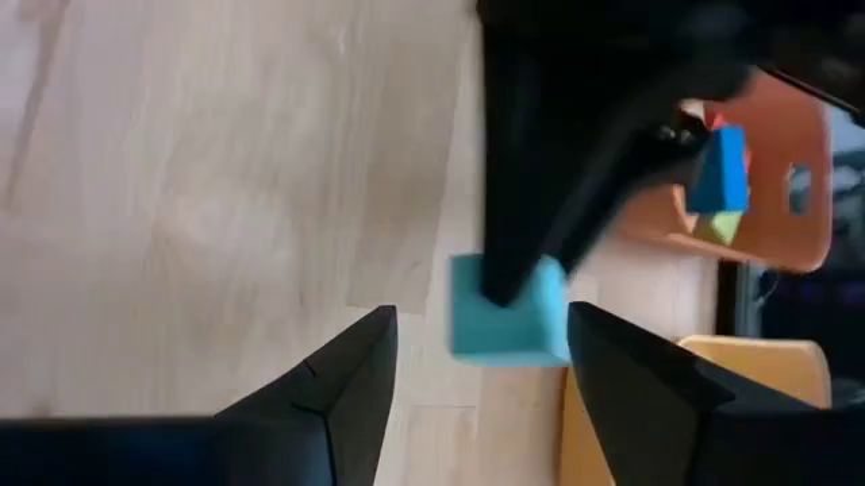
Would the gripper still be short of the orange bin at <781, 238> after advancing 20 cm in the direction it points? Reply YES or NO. YES
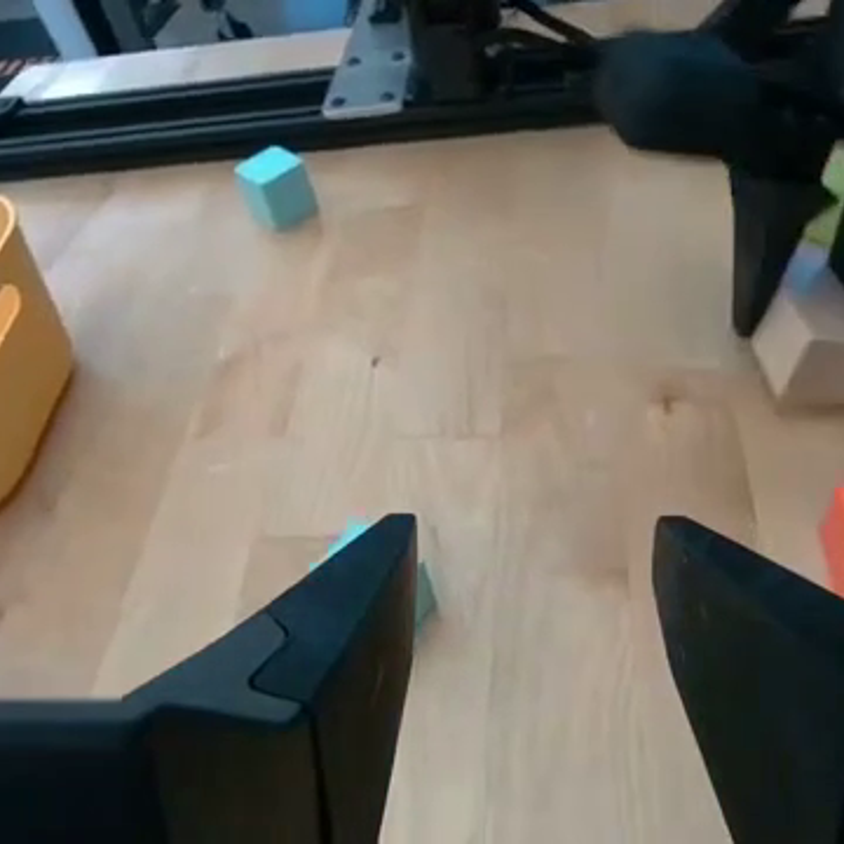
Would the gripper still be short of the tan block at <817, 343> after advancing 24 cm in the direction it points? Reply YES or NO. NO
